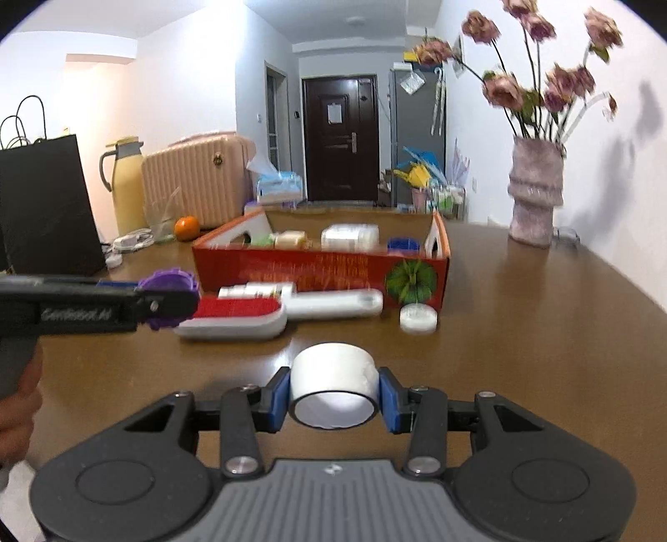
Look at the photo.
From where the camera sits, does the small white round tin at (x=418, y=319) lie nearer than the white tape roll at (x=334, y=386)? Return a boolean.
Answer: false
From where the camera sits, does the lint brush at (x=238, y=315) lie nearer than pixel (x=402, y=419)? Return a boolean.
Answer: false
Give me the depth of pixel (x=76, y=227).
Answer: That's 46.5cm.
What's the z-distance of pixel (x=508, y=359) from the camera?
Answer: Roughly 26.1cm.
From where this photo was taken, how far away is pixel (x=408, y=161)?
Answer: Its depth is about 270.3cm.
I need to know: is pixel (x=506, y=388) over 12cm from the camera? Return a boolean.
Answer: true
